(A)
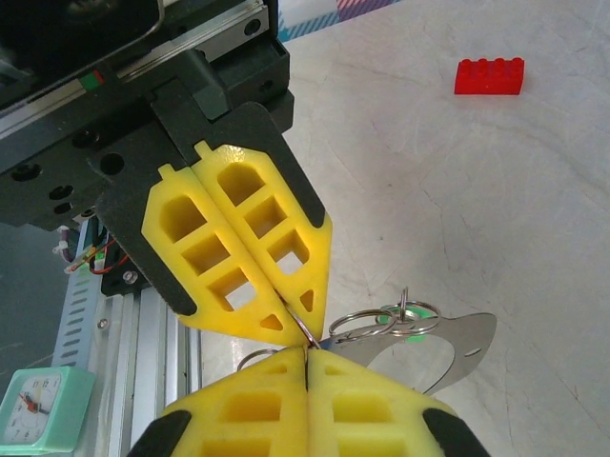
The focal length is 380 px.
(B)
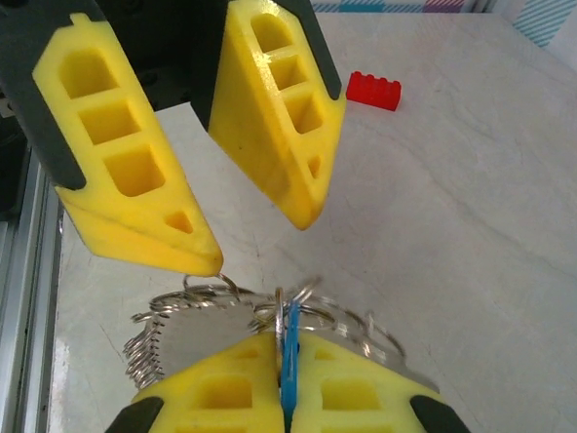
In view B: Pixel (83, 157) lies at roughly 0.08 metres from the camera.
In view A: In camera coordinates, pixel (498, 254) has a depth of 0.30 metres.
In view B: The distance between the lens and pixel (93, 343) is 0.25 metres.
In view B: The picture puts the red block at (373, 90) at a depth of 0.45 metres.
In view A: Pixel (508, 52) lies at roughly 0.42 metres from the camera.
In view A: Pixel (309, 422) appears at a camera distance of 0.06 metres.
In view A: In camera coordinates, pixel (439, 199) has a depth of 0.34 metres.
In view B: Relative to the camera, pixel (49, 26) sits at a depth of 0.08 metres.
